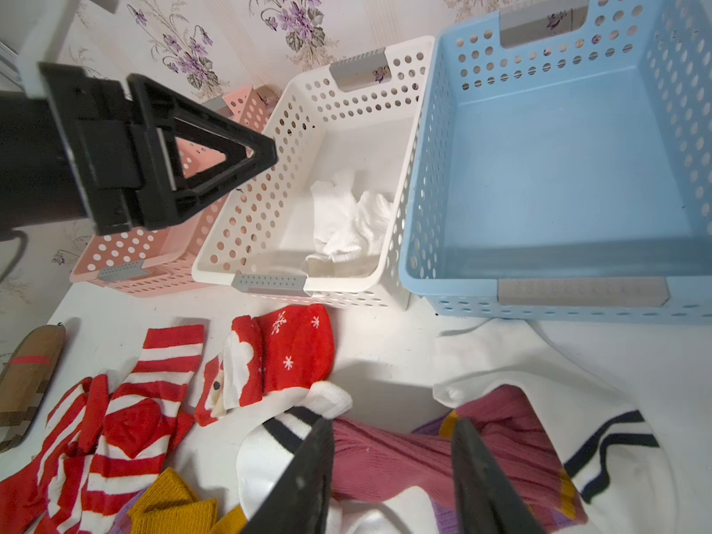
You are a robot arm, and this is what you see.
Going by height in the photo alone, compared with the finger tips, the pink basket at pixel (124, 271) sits higher.
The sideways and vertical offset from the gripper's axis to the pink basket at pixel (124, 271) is 12 in left and 3 in down.
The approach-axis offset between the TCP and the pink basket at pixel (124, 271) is 9 in.
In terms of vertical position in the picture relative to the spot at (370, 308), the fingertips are further down.
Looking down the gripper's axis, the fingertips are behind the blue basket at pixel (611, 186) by 8 in.
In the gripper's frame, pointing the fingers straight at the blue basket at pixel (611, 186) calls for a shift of 8 in right and 1 in up.
